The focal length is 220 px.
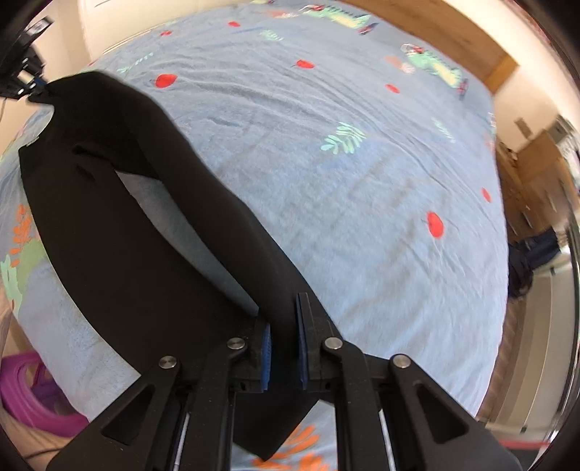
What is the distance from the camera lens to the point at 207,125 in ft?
0.870

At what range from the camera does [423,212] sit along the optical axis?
0.284 metres

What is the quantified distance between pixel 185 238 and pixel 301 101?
0.898ft

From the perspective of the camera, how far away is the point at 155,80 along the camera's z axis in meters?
0.276

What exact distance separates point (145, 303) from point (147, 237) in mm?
66

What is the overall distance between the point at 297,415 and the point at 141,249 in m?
0.226

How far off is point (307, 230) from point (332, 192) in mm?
64

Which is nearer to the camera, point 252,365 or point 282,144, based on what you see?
point 252,365

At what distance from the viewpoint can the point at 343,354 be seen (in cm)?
6.9

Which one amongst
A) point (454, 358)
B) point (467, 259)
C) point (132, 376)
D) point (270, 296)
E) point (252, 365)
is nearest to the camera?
point (252, 365)

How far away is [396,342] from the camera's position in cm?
21.3

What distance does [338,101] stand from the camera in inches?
12.93

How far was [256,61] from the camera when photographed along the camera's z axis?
33.3cm

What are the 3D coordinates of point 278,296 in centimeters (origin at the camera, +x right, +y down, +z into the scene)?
(-0.2, 2.6, 10.8)

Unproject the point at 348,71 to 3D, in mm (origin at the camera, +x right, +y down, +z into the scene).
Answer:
(152, -397, 388)

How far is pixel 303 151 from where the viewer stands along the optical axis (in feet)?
0.898

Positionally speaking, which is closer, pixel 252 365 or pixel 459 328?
pixel 252 365

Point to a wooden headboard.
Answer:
(452, 32)
